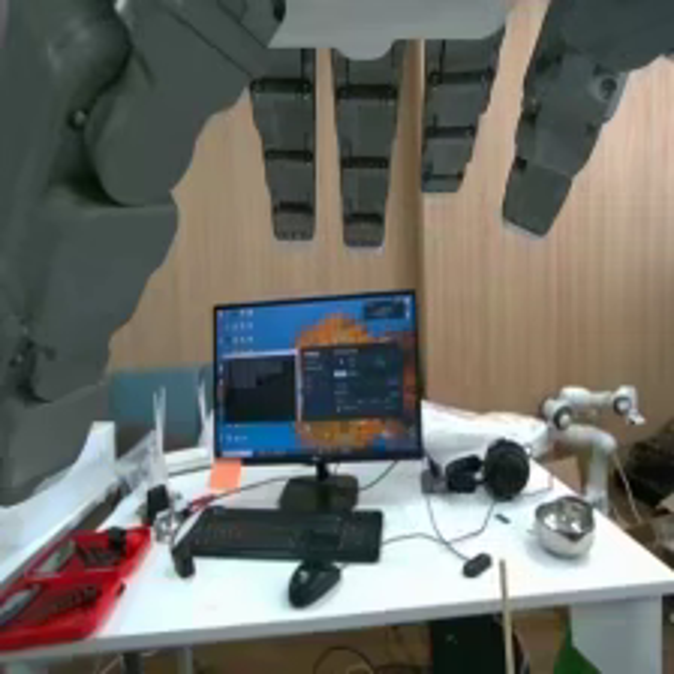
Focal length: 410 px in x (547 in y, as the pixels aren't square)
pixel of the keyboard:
(281, 534)
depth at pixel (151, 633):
68 centimeters
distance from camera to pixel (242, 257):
278 centimeters
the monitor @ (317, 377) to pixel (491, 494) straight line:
50 centimeters
